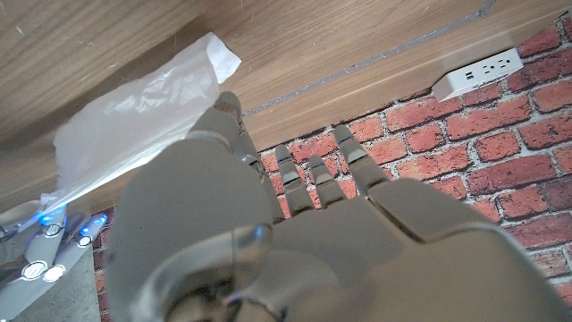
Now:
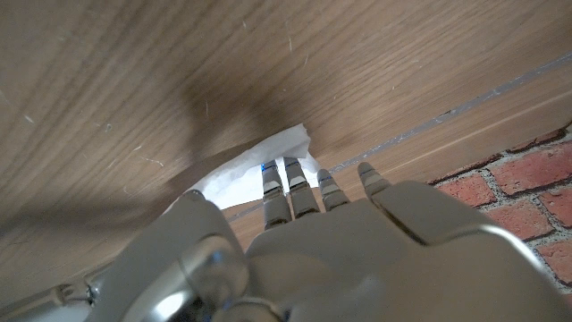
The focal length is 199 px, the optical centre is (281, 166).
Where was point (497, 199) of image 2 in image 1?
[384, 135]
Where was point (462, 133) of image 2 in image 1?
[365, 83]
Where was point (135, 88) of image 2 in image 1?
[118, 18]
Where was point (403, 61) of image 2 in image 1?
[319, 26]
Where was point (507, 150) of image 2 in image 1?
[398, 99]
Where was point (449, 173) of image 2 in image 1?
[360, 114]
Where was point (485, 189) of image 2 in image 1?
[379, 127]
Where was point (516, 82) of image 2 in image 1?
[394, 50]
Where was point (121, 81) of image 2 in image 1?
[108, 11]
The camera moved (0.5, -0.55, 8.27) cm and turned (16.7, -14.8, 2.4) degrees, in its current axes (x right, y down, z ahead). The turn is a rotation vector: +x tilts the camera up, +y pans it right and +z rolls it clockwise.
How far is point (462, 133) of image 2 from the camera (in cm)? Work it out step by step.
Same point in image 1: (365, 83)
Lens distortion: small, but non-square pixels can throw off triangulation
Depth by eye ≈ 27.9 cm
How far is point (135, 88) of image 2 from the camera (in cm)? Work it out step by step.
Same point in image 1: (118, 18)
Lens distortion: small, but non-square pixels can throw off triangulation
Depth by eye ≈ 11.6 cm
